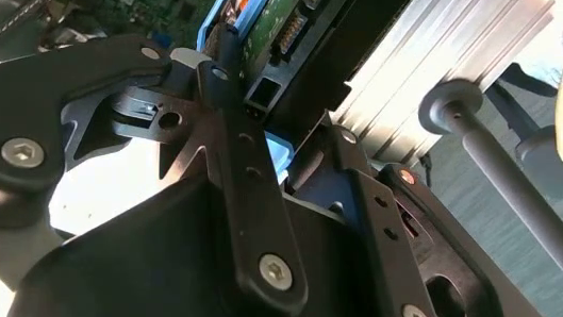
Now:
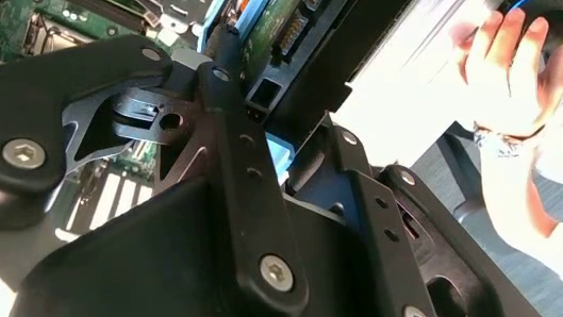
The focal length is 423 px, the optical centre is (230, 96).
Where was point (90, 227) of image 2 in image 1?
hidden
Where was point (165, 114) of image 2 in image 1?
moved
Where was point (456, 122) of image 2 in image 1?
[509, 66]
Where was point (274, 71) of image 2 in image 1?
moved
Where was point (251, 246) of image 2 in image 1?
on the gripper
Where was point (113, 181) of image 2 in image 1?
hidden
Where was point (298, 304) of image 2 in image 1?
on the gripper
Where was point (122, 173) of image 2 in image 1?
hidden
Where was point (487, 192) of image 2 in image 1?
out of view
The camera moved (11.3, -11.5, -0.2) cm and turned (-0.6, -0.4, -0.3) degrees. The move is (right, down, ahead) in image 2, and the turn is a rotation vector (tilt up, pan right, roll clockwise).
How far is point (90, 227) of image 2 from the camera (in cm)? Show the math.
Same point in image 1: hidden, so can't triangulate
Depth ≈ 42.3 cm
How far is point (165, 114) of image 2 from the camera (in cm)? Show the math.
Same point in image 1: it moved, so can't triangulate
Depth ≈ 11.3 cm
